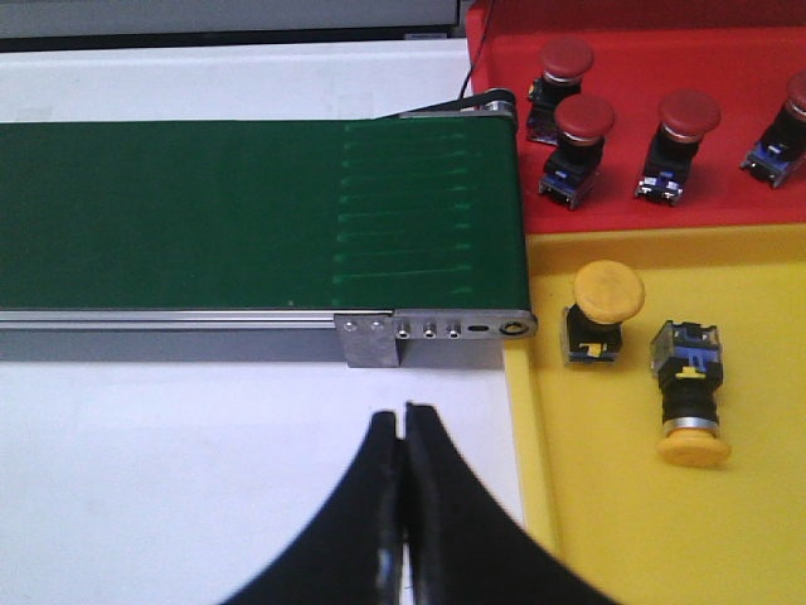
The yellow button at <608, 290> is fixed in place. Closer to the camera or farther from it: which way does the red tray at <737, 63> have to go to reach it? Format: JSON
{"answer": "closer"}
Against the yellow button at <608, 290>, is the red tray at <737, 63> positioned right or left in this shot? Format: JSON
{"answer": "right"}
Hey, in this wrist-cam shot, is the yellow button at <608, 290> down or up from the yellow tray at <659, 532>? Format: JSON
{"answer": "up"}
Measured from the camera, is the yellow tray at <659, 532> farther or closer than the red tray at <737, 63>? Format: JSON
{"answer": "closer"}
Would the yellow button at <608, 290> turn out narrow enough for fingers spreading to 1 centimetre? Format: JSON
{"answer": false}
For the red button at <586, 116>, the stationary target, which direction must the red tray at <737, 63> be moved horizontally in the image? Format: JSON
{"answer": "left"}
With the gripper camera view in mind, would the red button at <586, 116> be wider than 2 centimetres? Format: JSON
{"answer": true}
